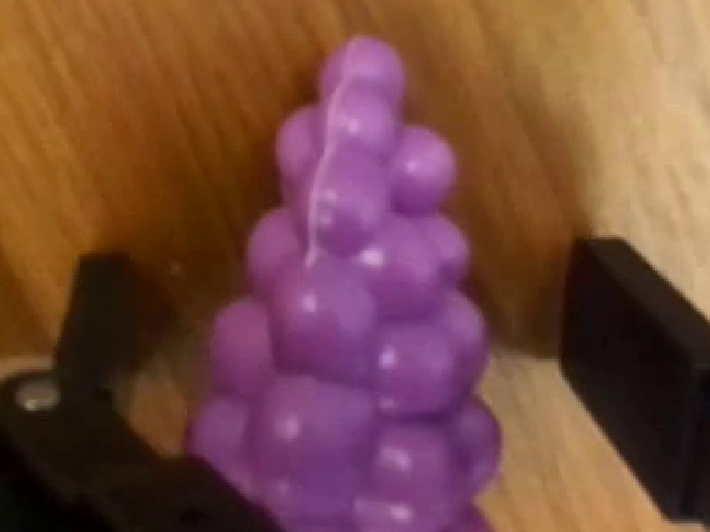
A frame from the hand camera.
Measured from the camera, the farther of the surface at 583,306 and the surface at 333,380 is the surface at 583,306.
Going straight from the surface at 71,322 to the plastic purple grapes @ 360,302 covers 3.5 cm.
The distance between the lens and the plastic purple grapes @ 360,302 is 14.2 cm.
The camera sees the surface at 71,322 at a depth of 13.5 cm.
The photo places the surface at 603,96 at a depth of 17.1 cm.
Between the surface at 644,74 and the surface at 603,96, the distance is 0.6 cm.
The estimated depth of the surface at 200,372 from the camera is 17.2 cm.
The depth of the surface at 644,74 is 17.1 cm.
